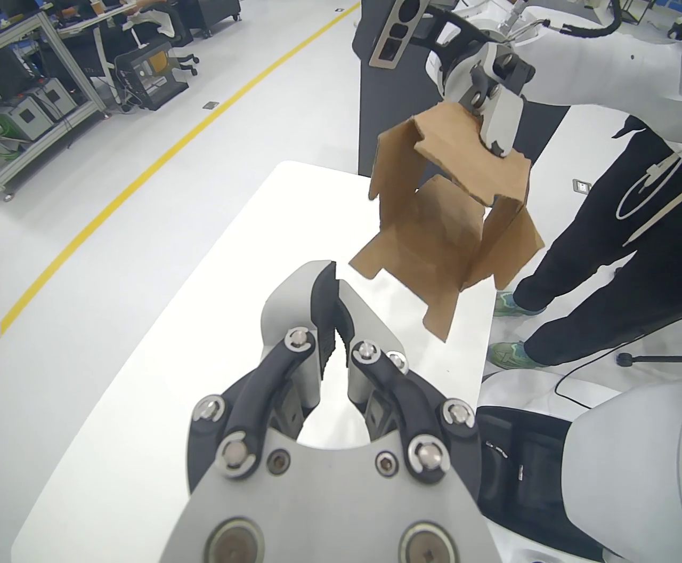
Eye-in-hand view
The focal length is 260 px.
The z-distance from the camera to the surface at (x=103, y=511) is 35 cm.
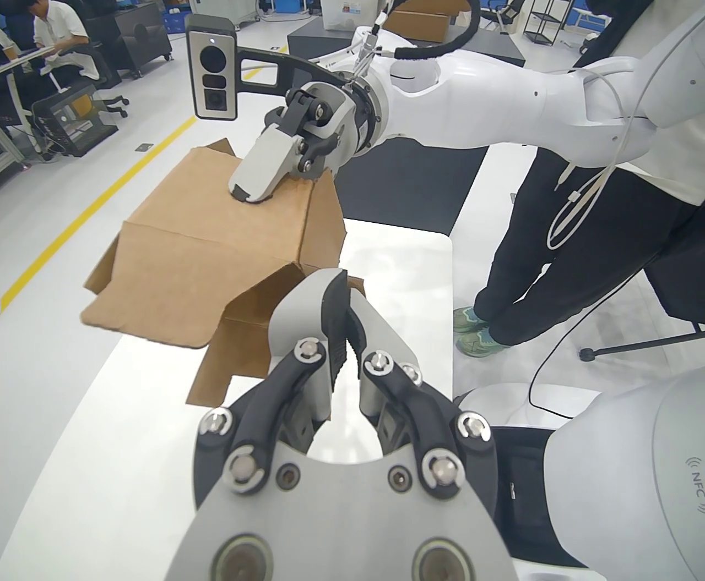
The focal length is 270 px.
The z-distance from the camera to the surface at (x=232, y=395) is 42 cm.
